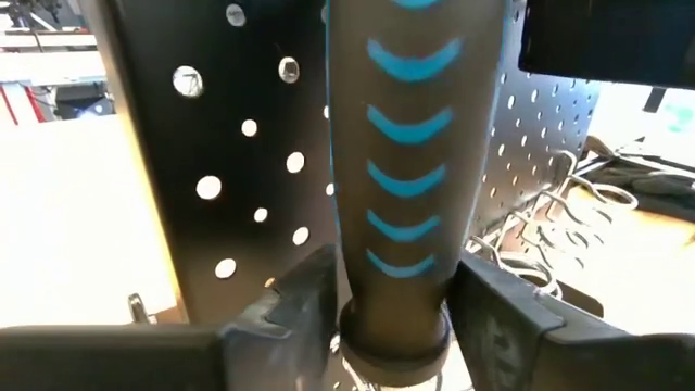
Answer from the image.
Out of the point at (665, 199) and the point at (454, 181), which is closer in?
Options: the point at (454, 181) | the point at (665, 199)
the point at (454, 181)
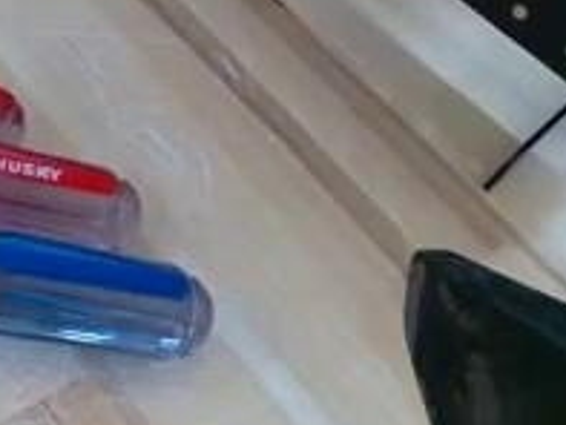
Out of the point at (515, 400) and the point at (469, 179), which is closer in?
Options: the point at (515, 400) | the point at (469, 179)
the point at (515, 400)
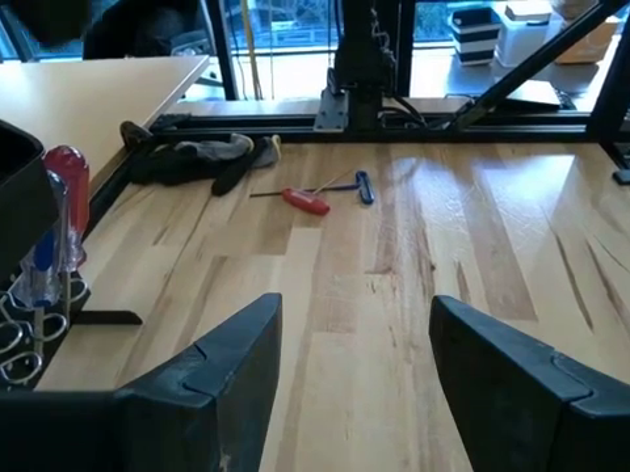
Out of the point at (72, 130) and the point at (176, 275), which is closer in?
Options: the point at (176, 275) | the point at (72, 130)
the point at (176, 275)
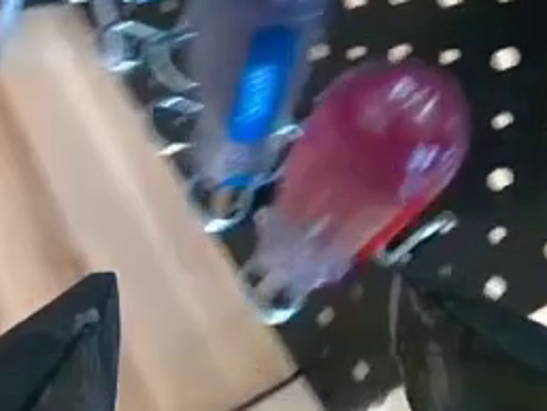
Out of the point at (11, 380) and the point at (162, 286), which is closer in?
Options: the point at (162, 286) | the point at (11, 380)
the point at (11, 380)
